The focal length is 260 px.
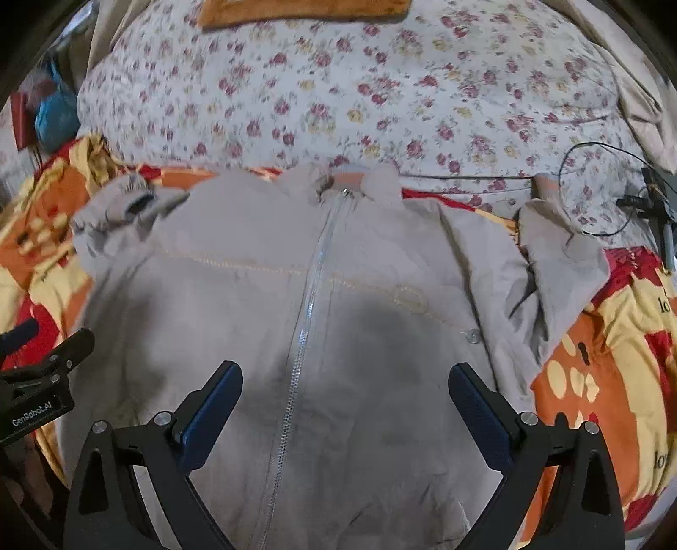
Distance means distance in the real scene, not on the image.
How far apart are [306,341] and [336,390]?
43mm

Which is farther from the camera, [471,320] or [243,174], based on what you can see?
[243,174]

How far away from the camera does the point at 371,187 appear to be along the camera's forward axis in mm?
297

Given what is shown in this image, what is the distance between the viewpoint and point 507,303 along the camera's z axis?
209mm

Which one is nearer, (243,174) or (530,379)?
(530,379)

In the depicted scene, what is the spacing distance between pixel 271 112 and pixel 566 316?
0.479 meters

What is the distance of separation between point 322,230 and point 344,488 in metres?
0.233

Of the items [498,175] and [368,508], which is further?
[498,175]

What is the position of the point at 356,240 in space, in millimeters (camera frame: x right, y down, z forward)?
(13, -50, 262)

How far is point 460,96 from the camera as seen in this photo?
12.38 inches

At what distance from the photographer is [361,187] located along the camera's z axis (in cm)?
31.0

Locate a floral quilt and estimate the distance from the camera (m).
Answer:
(338, 97), 0.327 m

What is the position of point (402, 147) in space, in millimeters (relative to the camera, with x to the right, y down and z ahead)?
(89, -214, 346)

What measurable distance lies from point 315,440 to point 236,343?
0.089m

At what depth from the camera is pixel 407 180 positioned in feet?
1.211

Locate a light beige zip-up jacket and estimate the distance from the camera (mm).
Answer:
[237,305], 199 mm

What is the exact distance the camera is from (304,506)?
0.119 metres

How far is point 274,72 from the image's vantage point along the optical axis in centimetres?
31.7

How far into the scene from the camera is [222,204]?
0.275m
